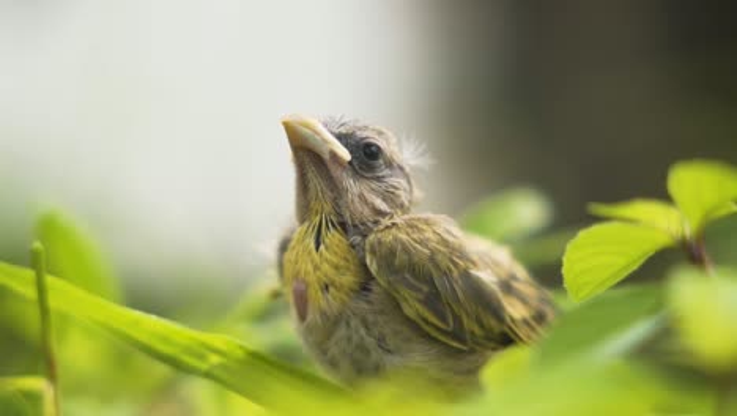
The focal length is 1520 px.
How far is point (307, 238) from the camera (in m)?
0.303
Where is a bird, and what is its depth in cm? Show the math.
Location: (394, 267)
Endpoints: (284, 118), (482, 364)
Size in pixels = sqrt((482 - 284)**2 + (364 - 118)**2) = 316 px
True size ~ 6.0 cm
Depth = focal length * true size / size in pixels = 1520 * 6.0 / 316 = 28.9 cm
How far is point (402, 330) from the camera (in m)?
0.282
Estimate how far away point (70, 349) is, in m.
0.268
